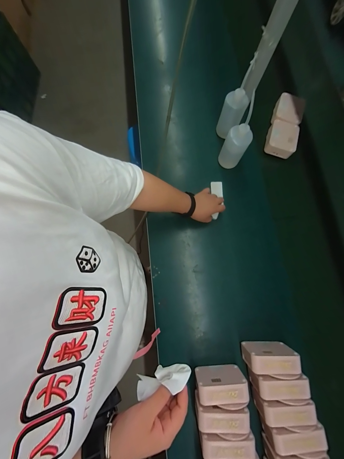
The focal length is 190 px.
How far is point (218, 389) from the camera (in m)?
0.48
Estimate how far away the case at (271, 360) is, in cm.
52.3
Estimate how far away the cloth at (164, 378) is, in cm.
32.7
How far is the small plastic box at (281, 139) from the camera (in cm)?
70.2
